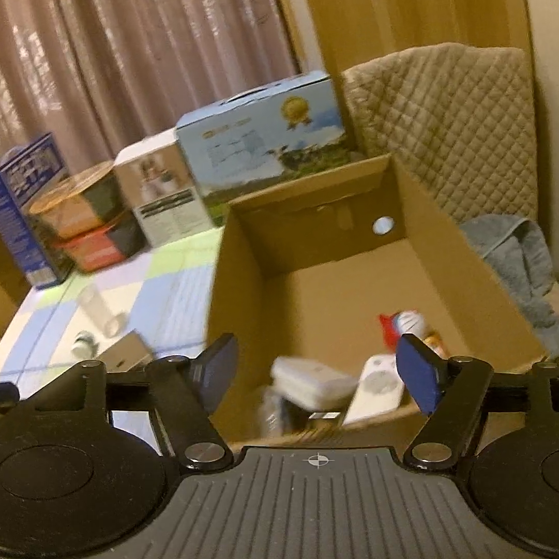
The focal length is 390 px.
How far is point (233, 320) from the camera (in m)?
0.354
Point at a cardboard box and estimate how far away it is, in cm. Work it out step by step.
Location: (280, 132)
Edge pixels: (192, 174), (338, 111)
Size in pixels = √((338 − 192)² + (174 − 111)²) = 159 px
Real size ≈ 27.5 cm
Distance from the camera = focal length × real size / size in pixels = 390 × 27.5 / 159 = 67.5 cm
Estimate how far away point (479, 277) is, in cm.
27.9
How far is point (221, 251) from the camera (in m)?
0.383
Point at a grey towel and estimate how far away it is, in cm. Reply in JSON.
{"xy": [512, 246], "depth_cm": 76.8}
